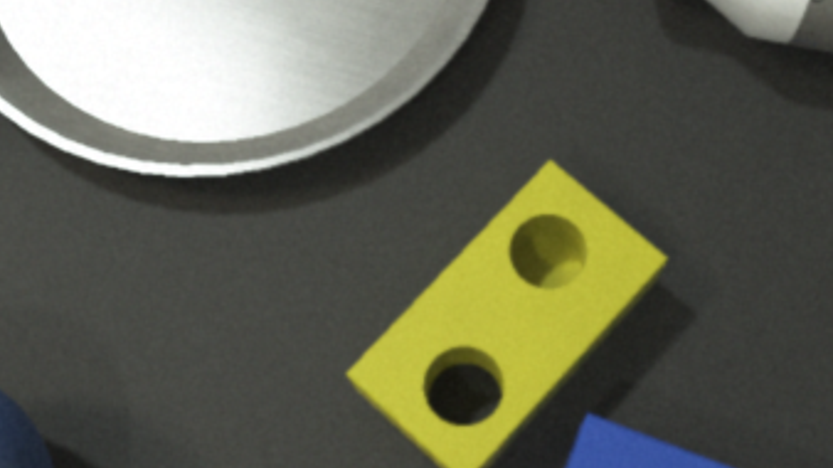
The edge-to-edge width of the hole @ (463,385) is 2.0cm.
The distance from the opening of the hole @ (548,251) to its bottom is 1.8cm.
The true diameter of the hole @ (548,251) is 2.0cm.
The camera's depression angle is 72°.
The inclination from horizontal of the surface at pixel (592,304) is 0°.
